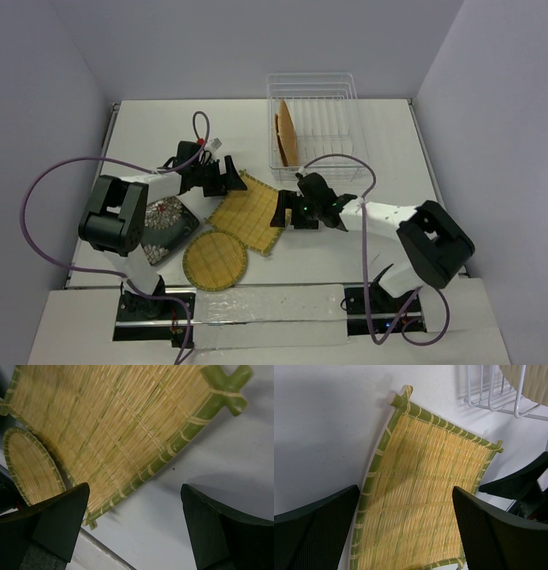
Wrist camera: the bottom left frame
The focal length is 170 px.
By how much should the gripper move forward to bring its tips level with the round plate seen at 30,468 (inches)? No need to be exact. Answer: 4 inches
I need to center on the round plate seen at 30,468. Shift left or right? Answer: Left
